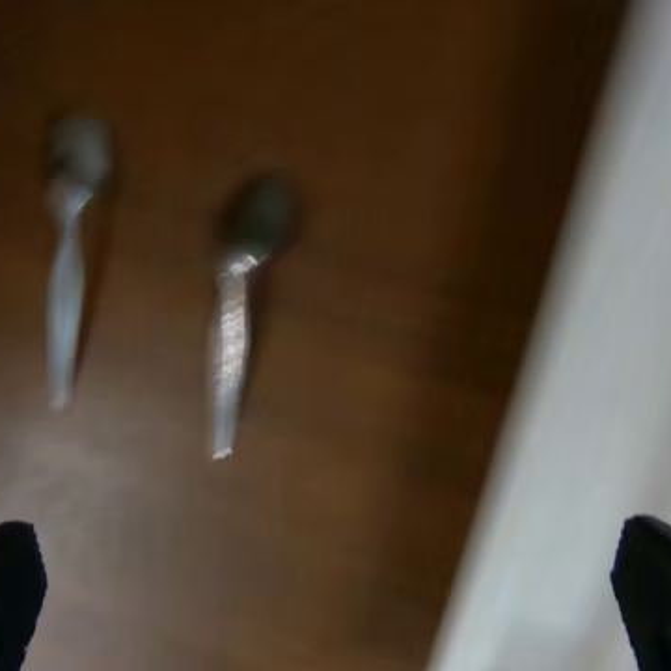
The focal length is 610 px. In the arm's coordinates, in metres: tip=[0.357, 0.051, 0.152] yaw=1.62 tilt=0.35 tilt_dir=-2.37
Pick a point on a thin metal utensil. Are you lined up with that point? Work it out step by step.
Thin metal utensil: pixel (263, 211)
Going straight down, the gripper lands at: (423, 346)
Offset right in the picture: about -0.067 m
Offset up in the picture: about 0.053 m
Picture right, in the arm's axes = (cos(yaw), sin(yaw)) = (cos(1.62), sin(1.62)) = (-0.049, 0.999)
Picture up, in the arm's axes = (-sin(yaw), cos(yaw)) = (-0.999, -0.049)
Move = offset right * picture right + offset up * picture up = -0.067 * (-0.049, 0.999) + 0.053 * (-0.999, -0.049) = (-0.050, -0.070) m
New position = tip + move = (0.357, 0.051) + (-0.050, -0.070) = (0.307, -0.019) m
Distance to move = sqrt((-0.050)^2 + (-0.070)^2) = 0.086 m
Lined up (within 0.02 m)? 0.086 >= 0.02, so no
